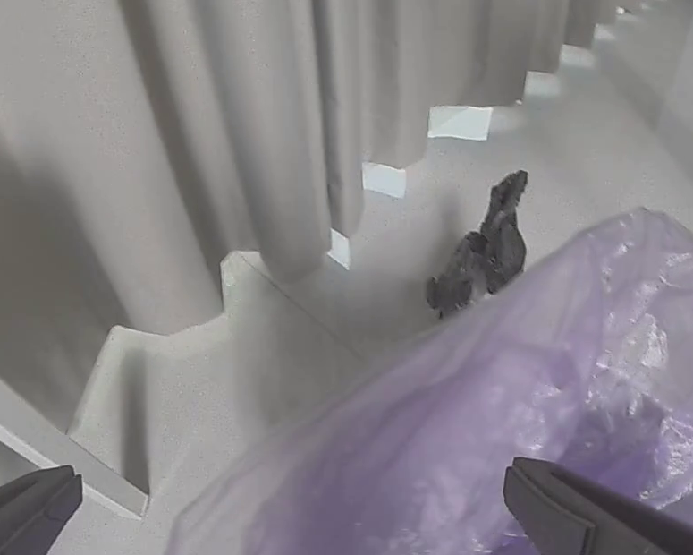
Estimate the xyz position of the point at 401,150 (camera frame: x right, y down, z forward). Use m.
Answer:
(0.086, -0.190, 0.691)

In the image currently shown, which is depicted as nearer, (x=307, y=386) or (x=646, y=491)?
(x=646, y=491)

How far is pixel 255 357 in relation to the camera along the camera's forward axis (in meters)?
0.526

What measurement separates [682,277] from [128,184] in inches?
15.70

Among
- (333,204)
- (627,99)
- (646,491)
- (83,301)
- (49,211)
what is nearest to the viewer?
(646,491)

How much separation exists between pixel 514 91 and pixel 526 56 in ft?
0.228

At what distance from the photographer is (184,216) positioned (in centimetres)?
41.5

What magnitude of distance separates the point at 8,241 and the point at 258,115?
0.251 m

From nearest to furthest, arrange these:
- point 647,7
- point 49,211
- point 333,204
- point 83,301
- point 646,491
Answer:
point 646,491 < point 49,211 < point 83,301 < point 333,204 < point 647,7

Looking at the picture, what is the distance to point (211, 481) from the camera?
432 millimetres

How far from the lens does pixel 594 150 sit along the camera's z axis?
29.86 inches

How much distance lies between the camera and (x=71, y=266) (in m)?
0.431

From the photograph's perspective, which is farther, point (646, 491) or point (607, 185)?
point (607, 185)

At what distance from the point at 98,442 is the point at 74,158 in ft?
1.021

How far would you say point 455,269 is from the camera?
0.461 metres

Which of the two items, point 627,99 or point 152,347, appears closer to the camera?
point 152,347

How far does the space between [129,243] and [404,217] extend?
1.283 feet

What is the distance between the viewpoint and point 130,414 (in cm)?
47.7

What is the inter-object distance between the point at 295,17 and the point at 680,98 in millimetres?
953

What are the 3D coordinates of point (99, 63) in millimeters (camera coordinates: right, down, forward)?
(-175, -154, 283)

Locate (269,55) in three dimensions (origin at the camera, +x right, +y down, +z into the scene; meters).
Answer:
(-0.060, -0.183, 0.353)

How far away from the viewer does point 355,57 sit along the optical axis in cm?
44.0

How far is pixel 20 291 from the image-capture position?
1.185 ft
